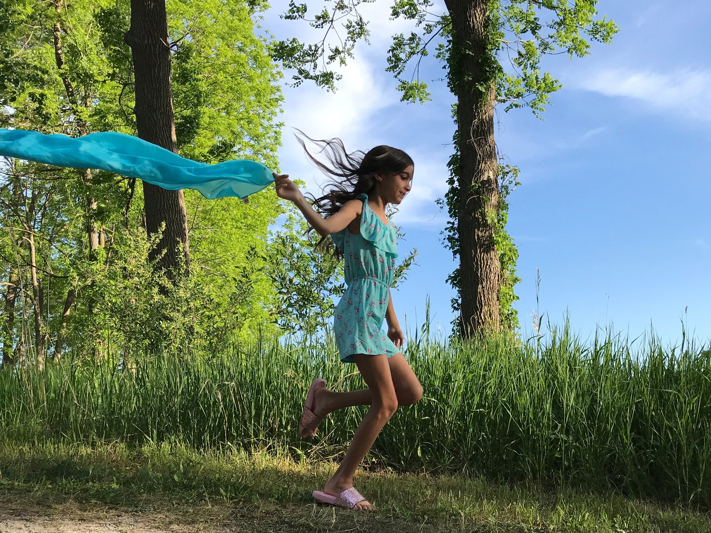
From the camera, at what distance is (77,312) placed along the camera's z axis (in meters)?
21.5

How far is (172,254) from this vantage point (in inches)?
441

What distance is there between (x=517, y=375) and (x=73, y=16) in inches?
703

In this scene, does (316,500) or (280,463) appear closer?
(316,500)

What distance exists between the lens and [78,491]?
532 centimetres

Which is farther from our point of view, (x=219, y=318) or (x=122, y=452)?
(x=219, y=318)

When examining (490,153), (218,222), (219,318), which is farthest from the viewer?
(218,222)

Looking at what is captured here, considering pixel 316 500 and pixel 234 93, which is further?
pixel 234 93

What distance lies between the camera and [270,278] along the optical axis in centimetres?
1066

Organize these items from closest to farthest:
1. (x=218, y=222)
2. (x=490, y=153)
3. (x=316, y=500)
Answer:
(x=316, y=500), (x=490, y=153), (x=218, y=222)

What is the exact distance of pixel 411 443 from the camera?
677 centimetres

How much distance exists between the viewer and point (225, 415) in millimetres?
7080

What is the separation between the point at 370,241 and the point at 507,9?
12.6m

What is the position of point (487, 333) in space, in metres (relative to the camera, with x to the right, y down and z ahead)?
(1.69, 0.86, 9.27)

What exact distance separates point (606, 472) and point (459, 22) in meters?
8.45

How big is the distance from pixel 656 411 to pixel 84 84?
15.5 metres

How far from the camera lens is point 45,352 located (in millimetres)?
11456

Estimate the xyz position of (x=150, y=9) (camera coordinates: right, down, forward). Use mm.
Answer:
(-3306, -4161, 11824)

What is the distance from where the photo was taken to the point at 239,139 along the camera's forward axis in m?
22.7

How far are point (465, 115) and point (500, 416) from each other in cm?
672

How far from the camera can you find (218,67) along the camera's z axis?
22249mm

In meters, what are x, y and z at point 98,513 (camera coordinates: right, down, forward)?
(-1.67, 1.61, 4.80)

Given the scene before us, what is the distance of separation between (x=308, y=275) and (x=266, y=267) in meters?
3.50
